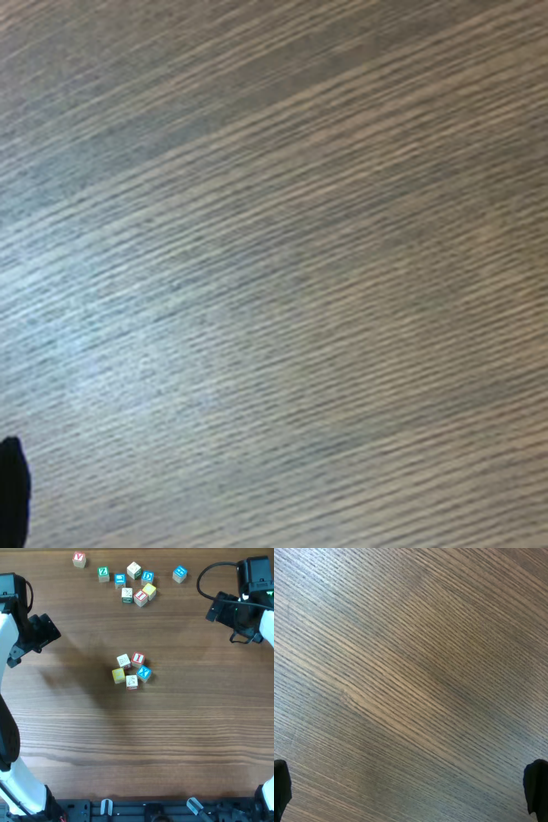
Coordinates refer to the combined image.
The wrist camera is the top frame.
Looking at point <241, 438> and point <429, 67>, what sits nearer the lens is point <429, 67>.
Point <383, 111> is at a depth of 193 mm.
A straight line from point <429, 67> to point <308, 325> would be 80 mm long.
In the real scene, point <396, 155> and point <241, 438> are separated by 95 mm, point to point.
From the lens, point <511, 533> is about 198 mm away.
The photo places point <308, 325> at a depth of 208 mm.
